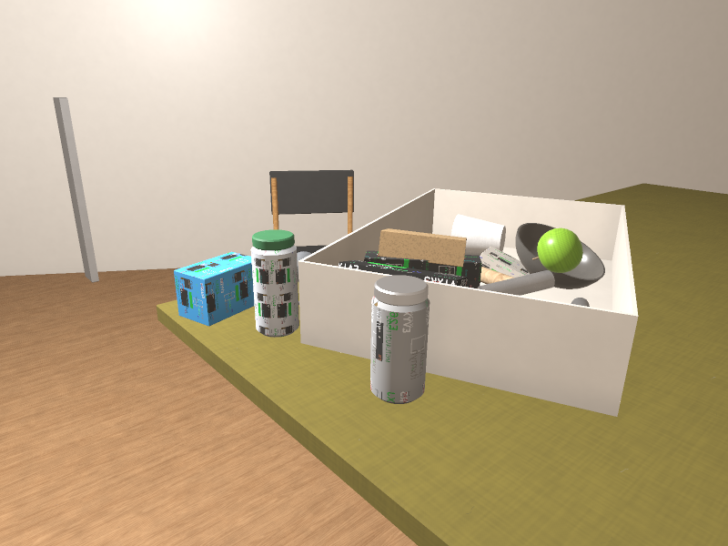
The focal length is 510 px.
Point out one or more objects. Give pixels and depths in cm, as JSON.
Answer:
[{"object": "cup", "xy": [479, 234], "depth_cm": 102.9}, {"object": "box", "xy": [215, 288], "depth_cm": 75.5}, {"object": "jar", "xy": [399, 338], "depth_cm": 54.4}]

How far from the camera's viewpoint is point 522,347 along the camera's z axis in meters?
0.581

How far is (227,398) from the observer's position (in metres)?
2.164

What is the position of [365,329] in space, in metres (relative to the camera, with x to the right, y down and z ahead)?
(0.002, 0.073, 0.662)

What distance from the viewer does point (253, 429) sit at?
77.54 inches

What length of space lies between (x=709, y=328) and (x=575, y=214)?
37.2 centimetres

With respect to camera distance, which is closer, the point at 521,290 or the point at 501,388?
the point at 501,388

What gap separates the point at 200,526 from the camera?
5.015 ft

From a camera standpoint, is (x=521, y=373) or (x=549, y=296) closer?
(x=521, y=373)

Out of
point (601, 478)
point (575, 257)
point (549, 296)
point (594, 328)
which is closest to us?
point (601, 478)

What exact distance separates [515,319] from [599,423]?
0.453 ft

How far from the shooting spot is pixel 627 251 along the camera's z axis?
0.732m

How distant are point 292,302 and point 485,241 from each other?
472 millimetres

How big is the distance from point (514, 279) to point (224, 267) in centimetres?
43.2

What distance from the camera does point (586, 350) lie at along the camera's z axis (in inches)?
21.72

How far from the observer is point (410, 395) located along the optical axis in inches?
22.43

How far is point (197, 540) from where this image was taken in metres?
1.482

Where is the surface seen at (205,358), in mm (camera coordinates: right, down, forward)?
(-222, 120, 718)
